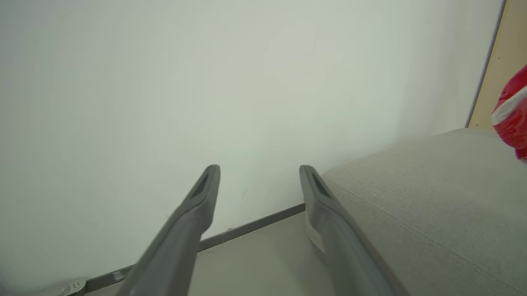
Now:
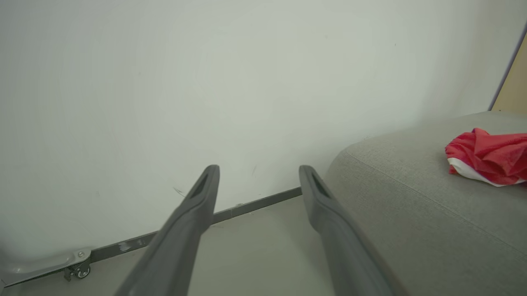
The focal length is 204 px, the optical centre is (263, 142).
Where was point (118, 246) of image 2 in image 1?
[112, 275]
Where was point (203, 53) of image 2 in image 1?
[192, 92]
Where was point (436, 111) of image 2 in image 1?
[414, 129]
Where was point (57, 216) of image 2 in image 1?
[54, 247]
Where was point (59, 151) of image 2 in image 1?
[59, 185]
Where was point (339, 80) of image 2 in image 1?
[319, 108]
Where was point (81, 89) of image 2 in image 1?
[81, 128]
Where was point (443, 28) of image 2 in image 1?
[411, 57]
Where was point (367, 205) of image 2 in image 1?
hidden
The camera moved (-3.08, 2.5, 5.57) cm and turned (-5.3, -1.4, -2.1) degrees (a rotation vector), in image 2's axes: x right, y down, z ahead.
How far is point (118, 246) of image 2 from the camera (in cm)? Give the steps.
Same point in image 1: (112, 275)
Lens distortion: too large to triangulate
Estimated depth ≈ 64.7 cm
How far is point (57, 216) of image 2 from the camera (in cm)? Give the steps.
Same point in image 1: (54, 247)
Lens distortion: too large to triangulate
Estimated depth ≈ 53.7 cm
